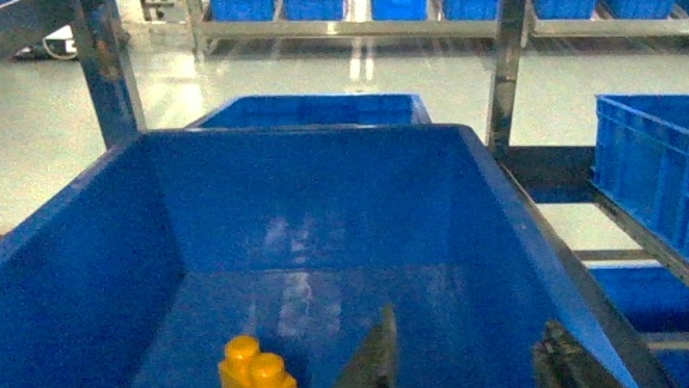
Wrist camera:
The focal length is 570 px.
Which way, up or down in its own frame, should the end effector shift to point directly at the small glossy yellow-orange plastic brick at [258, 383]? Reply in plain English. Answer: In gripper coordinates, pointing straight at the small glossy yellow-orange plastic brick at [258, 383] requires the gripper to move down.
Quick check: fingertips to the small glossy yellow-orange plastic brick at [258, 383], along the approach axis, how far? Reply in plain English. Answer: The small glossy yellow-orange plastic brick at [258, 383] lies ahead of the gripper tips, along the gripper axis, by 22.7 cm.
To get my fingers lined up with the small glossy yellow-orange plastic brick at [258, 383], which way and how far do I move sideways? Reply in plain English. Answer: The side-to-side move that centers the gripper on the small glossy yellow-orange plastic brick at [258, 383] is 12.3 cm left.
